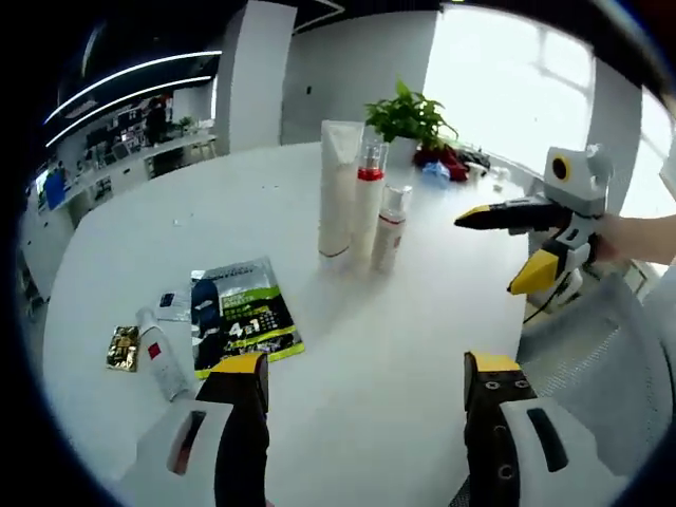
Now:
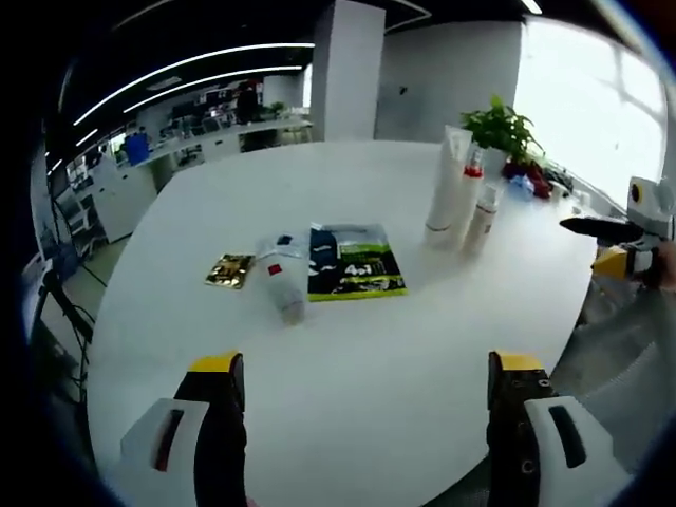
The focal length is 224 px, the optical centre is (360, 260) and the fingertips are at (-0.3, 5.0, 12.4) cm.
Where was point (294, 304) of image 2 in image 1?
[180, 393]
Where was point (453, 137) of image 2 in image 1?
[336, 135]
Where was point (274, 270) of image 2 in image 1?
[153, 352]
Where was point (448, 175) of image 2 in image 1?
[336, 185]
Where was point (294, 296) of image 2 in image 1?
[176, 384]
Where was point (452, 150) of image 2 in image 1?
[337, 152]
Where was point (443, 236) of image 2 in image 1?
[342, 259]
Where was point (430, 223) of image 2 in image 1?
[323, 249]
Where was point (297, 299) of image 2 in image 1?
[179, 388]
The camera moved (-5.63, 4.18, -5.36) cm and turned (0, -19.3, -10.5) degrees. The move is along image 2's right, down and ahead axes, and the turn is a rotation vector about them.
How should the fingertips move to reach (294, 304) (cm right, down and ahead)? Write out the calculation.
In image 1: (180, 393)
Lens distortion: too large to triangulate
Estimated depth ≈ 21.3 cm
Right of the camera ≈ -6.6 cm
Down from the camera ≈ 4.4 cm
Offset = (right, down, depth) − fingertips = (-6.6, 4.4, 21.3) − (-0.3, 5.0, 12.4) = (-6.3, -0.6, 8.9) cm
Between the fingers? no
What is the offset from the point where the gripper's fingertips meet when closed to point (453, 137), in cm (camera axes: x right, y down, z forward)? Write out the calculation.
In image 1: (336, 135)
Lens distortion: too large to triangulate
Estimated depth ≈ 23.6 cm
Right of the camera ≈ 11.8 cm
Down from the camera ≈ -15.5 cm
Offset = (right, down, depth) − fingertips = (11.8, -15.5, 23.6) − (-0.3, 5.0, 12.4) = (12.1, -20.5, 11.2) cm
Between the fingers? no
